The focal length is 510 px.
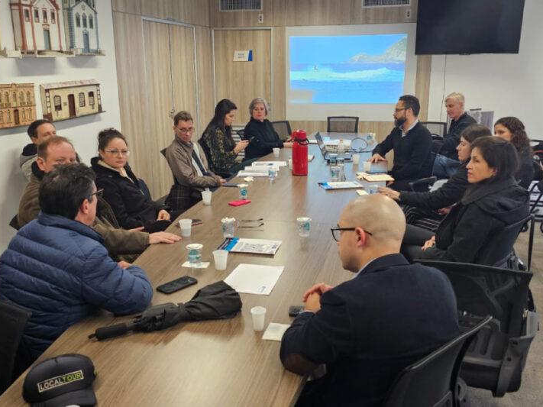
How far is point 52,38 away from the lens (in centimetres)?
464

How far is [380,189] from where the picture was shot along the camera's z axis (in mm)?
3963

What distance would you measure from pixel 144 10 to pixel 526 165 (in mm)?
4742

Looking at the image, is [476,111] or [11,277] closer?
[11,277]

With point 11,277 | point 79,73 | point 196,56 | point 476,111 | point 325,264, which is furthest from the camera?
point 196,56

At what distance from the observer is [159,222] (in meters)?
3.63

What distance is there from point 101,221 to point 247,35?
6.26 metres

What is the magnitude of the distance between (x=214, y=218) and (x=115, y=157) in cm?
82

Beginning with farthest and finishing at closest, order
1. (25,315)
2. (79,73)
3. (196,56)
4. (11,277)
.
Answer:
(196,56), (79,73), (11,277), (25,315)

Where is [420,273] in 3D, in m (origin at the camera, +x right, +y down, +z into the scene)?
(0.44, 0.21, 1.51)

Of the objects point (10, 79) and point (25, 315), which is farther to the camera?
point (10, 79)

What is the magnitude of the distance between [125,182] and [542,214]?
16.3 ft

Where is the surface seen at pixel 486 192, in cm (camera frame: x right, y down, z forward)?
(112, -6, 268)

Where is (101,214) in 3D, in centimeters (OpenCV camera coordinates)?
(-104, 7, 312)

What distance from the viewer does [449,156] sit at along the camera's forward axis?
590cm

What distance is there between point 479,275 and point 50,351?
5.50ft

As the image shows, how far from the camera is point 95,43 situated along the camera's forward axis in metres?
5.37

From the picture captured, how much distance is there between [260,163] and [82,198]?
330cm

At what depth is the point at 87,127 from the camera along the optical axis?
5399mm

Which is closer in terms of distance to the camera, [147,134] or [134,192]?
[134,192]

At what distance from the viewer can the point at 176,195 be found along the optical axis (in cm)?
462

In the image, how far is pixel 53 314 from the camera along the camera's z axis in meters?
1.95

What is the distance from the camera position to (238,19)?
27.9 feet
